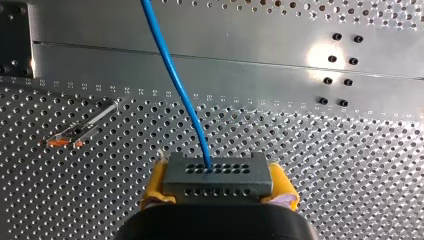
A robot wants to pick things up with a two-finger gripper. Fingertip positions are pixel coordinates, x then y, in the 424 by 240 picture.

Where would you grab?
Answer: [[44, 131], [108, 134]]

